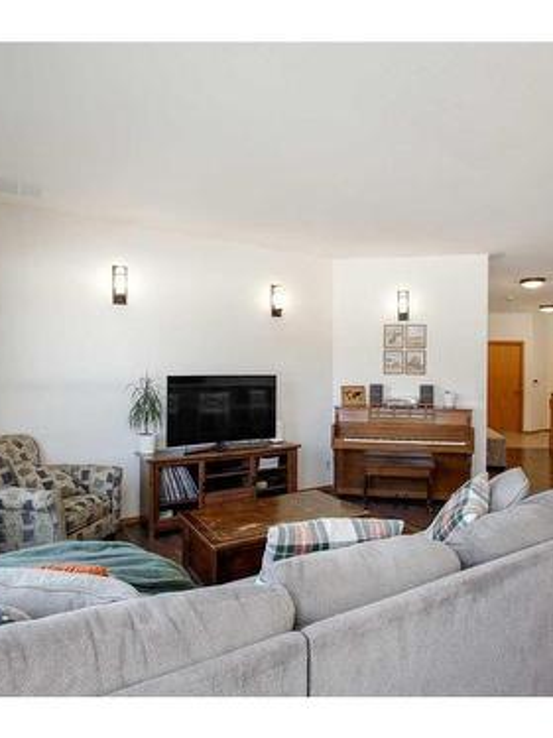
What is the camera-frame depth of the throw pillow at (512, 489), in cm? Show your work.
Edges: (509, 468), (509, 507)
Physical size across the view ≈ 16.2 cm
Size in the image = 507 - 468 = 39 px
Focal length ≈ 480 px
Distance from the camera = focal length * physical size / size in the image = 480 * 16.2 / 39 = 199.4 cm
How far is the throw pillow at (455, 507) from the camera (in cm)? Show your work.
Edges: (425, 531), (490, 490)
Physical size across the view ≈ 30.5 cm
Size in the image = sqrt((490 - 425)^2 + (531 - 490)^2) = 77 px
Distance from the camera = focal length * physical size / size in the image = 480 * 30.5 / 77 = 190.1 cm
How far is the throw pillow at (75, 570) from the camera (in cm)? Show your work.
Edges: (41, 566), (109, 572)
Physical size across the view ≈ 21.4 cm
Size in the image = sqrt((109 - 41)^2 + (572 - 566)^2) = 68 px
Distance from the camera = focal length * physical size / size in the image = 480 * 21.4 / 68 = 151.1 cm
